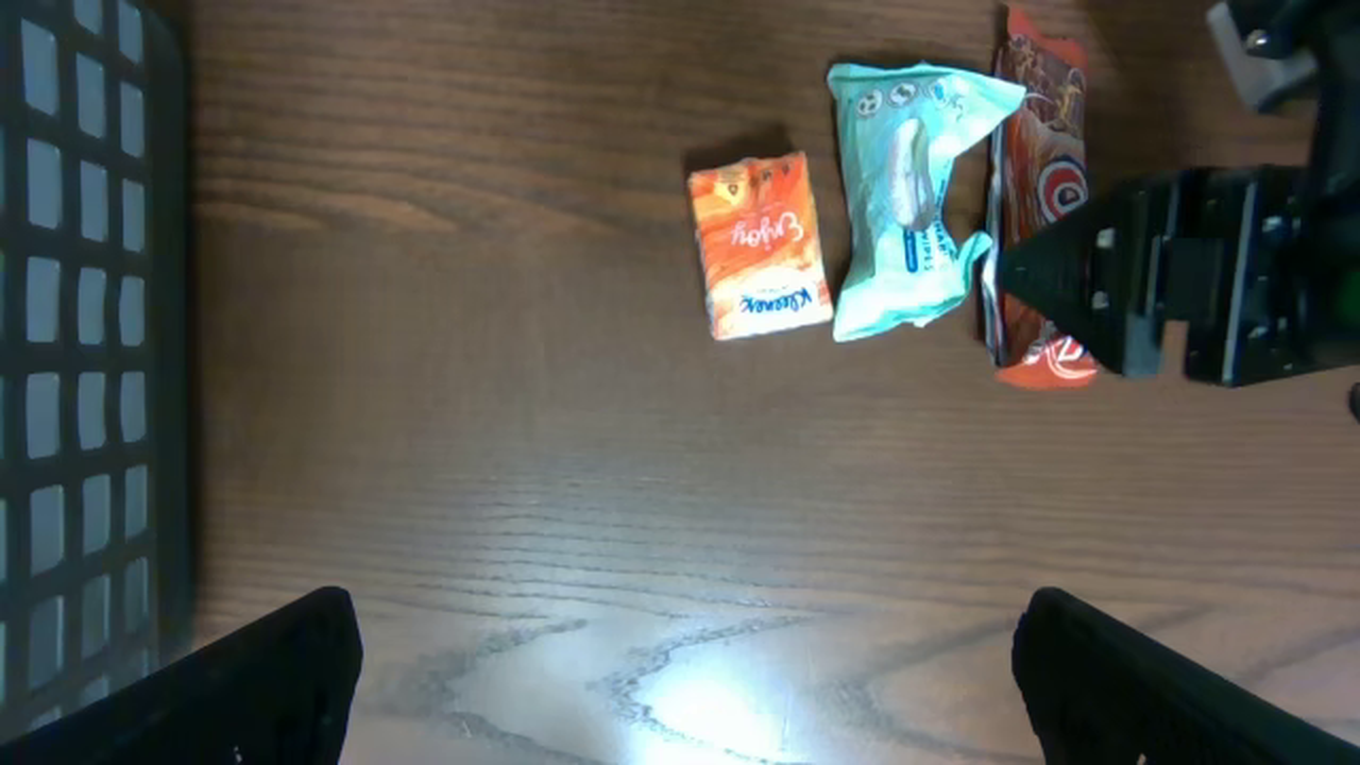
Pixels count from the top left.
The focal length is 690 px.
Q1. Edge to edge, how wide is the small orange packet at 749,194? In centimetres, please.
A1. 4.9 centimeters

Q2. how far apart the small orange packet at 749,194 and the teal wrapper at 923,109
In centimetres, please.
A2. 7.9 centimeters

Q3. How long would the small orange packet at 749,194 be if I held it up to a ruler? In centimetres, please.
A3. 7.5 centimeters

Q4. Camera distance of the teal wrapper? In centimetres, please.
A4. 28.4 centimeters

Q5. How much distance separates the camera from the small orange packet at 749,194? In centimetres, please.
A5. 29.5 centimeters

